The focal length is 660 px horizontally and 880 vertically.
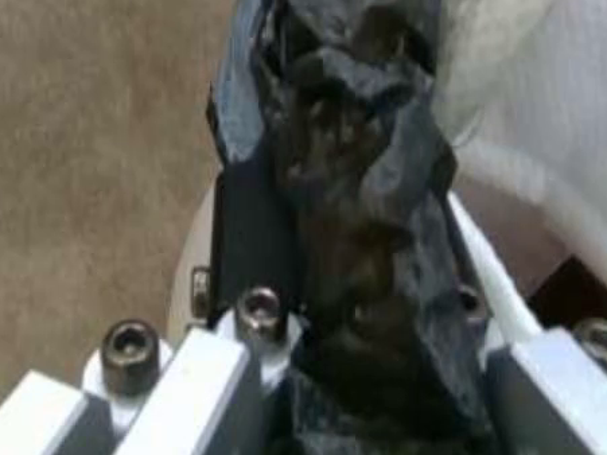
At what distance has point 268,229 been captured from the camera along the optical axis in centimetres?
10.3

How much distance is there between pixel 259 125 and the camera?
10.8cm

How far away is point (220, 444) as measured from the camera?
79 mm

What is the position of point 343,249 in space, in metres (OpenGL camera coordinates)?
(0.005, -0.002, -0.090)

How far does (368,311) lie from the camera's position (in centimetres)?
8.8

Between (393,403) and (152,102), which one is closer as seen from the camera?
(393,403)

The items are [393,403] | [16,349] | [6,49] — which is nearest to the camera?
[393,403]

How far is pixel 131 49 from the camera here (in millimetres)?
491

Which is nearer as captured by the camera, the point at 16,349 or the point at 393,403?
the point at 393,403

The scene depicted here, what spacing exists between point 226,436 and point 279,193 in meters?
0.03

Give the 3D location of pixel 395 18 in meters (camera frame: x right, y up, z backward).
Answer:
(0.013, 0.023, -0.094)

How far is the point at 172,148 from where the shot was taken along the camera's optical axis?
47.8 centimetres

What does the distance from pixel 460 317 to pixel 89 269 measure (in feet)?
1.25

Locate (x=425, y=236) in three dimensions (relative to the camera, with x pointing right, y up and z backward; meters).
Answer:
(0.017, -0.001, -0.092)

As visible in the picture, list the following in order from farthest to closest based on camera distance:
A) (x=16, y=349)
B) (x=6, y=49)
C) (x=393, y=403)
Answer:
(x=6, y=49), (x=16, y=349), (x=393, y=403)

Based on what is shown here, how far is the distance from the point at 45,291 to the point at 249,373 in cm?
37.3

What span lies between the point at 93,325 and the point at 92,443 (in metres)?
0.36

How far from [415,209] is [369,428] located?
2.3cm

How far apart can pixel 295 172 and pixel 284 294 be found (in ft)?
0.04

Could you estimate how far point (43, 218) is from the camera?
1.425ft

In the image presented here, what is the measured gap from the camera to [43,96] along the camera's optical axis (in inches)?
18.07

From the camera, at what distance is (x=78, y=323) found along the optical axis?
1.386 ft
